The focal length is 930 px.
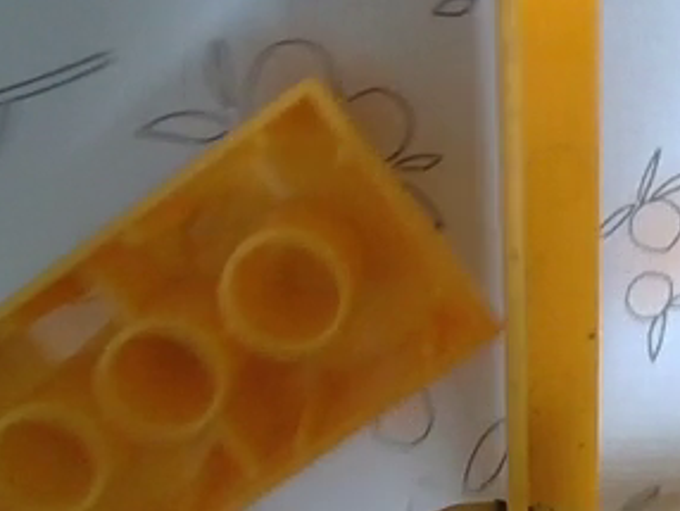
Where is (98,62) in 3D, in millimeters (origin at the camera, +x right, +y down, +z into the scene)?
(-28, -23, 113)

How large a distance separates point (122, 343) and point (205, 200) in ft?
0.06

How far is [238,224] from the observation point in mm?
104

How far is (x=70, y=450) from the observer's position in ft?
0.34

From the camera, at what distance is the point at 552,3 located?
0.331 ft

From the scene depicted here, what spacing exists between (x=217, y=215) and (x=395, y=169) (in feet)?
0.07

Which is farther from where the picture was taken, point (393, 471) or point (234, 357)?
point (393, 471)

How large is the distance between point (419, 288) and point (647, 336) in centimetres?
3.2

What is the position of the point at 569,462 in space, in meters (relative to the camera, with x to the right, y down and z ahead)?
(0.029, 0.026, 0.116)

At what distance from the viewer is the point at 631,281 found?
11.1 centimetres

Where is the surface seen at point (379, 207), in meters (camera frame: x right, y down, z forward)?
(0.004, -0.005, 0.102)

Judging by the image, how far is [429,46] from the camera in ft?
0.35

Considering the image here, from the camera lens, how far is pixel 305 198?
102 millimetres

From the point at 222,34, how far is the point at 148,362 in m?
0.04

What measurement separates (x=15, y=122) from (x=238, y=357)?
0.04 metres

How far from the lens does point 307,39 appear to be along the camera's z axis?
4.29 inches

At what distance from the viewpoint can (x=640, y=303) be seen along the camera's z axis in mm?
112

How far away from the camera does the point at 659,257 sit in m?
0.11

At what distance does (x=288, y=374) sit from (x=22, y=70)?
48mm
